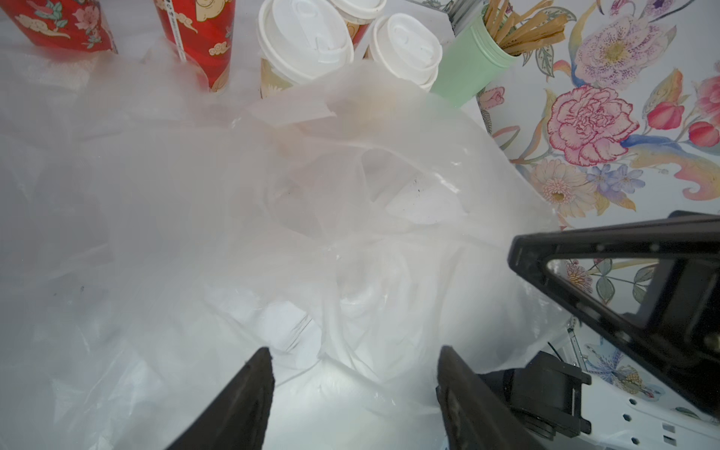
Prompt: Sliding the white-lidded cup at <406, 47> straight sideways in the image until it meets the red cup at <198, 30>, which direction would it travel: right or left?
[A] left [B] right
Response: A

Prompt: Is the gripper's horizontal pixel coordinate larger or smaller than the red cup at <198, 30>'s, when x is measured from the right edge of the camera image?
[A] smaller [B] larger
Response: A

